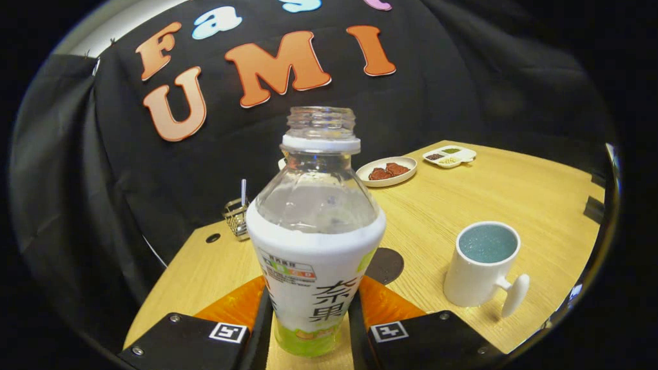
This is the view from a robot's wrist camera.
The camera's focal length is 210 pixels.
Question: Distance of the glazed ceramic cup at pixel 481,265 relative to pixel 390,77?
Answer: Looks like 32.0 in.

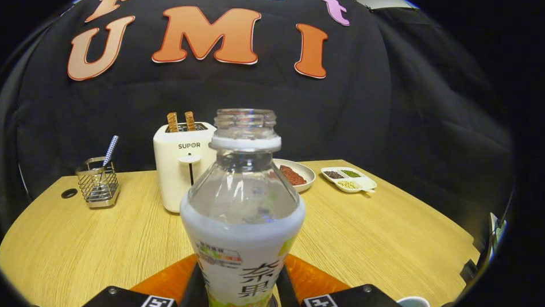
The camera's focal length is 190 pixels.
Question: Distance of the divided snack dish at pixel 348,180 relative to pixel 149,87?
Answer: Looks like 26.6 in.

